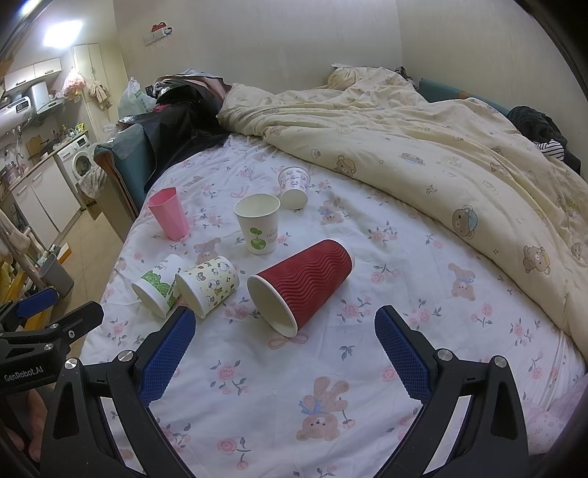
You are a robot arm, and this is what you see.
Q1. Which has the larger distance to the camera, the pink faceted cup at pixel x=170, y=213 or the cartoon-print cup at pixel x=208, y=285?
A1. the pink faceted cup

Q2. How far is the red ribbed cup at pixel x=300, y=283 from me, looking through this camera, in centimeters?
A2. about 23.7 centimeters

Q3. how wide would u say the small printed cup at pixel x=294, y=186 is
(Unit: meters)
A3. about 0.056 meters

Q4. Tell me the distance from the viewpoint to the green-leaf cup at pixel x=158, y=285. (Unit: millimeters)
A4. about 270 millimeters

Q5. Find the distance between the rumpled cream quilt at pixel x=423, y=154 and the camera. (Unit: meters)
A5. about 0.405 meters

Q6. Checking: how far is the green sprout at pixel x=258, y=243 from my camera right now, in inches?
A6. about 13.7 inches

